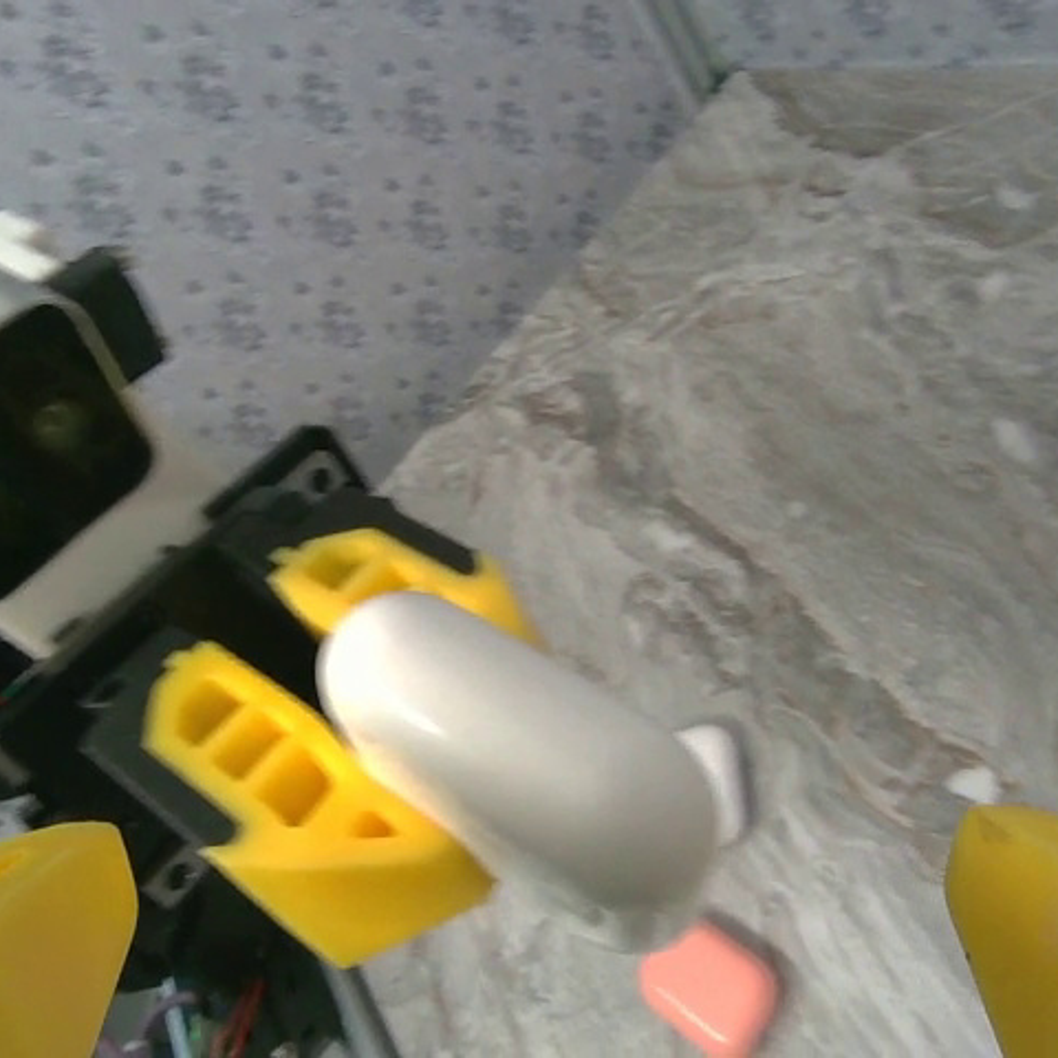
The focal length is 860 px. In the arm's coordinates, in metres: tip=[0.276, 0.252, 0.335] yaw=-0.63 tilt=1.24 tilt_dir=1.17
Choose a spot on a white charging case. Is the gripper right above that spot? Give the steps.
White charging case: at (578, 799)
Going straight down, the gripper lands at: (595, 887)
Gap right in the picture: about 0.002 m
Gap up in the picture: about 0.008 m
Picture right, in the arm's axes = (cos(yaw), sin(yaw)) = (cos(-0.63), sin(-0.63)) = (0.808, -0.589)
Picture up, in the arm's axes = (-sin(yaw), cos(yaw)) = (0.589, 0.808)
Move = gap right * picture right + gap up * picture up = 0.002 * (0.808, -0.589) + 0.008 * (0.589, 0.808) = (0.006, 0.005) m
Target = tip + move = (0.276, 0.252) + (0.006, 0.005) = (0.282, 0.257) m
Distance to move = sqrt(0.006^2 + 0.005^2) = 0.008 m
Lined up (within 0.02 m)? 0.008 < 0.02, so yes
